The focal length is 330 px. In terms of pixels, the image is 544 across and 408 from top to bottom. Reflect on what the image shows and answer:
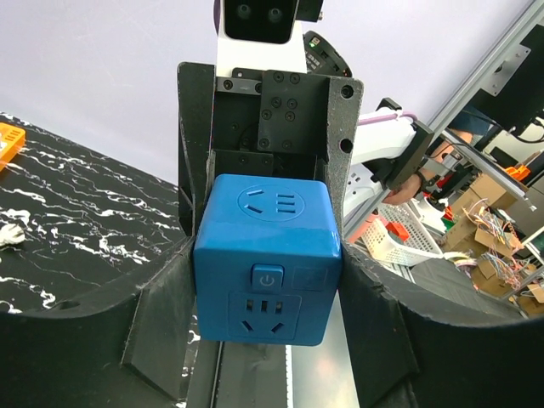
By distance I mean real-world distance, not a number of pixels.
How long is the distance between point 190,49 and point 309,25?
0.827ft

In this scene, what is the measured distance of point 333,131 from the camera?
0.20 metres

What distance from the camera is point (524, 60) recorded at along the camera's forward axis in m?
0.75

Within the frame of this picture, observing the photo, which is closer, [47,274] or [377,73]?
[47,274]

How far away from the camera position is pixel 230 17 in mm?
194

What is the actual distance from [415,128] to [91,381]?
497mm

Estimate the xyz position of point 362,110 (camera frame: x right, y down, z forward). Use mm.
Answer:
(207, -223, 766)

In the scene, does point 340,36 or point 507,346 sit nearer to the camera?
point 507,346

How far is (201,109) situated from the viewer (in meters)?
0.19

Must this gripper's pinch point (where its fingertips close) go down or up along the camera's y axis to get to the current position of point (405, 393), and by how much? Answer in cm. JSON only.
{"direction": "down", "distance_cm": 2.4}

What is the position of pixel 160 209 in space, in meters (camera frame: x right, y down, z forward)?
(-0.248, 0.005, 0.725)

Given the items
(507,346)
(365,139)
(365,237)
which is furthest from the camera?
(365,237)

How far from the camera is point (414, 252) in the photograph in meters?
1.00

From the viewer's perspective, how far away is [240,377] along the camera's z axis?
1.714ft

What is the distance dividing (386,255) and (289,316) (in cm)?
90.7

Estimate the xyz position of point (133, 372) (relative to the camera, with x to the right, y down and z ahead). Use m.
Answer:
(-0.032, 0.038, 0.075)

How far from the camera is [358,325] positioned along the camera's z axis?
0.374 ft

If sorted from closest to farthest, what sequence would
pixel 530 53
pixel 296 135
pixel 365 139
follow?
pixel 296 135, pixel 365 139, pixel 530 53

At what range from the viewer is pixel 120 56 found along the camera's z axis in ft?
2.30

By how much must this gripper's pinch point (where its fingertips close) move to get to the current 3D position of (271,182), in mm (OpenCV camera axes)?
(1, -32, 18)

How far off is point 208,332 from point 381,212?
3.762 ft

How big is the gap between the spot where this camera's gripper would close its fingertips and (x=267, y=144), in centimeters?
8.8

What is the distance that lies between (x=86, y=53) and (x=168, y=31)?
188 mm

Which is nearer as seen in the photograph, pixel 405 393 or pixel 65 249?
pixel 405 393

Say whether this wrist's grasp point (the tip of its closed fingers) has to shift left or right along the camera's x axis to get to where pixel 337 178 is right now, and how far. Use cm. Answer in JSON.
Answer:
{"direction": "right", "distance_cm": 3.9}

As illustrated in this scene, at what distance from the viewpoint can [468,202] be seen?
156.32 inches

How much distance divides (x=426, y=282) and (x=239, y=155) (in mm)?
2959
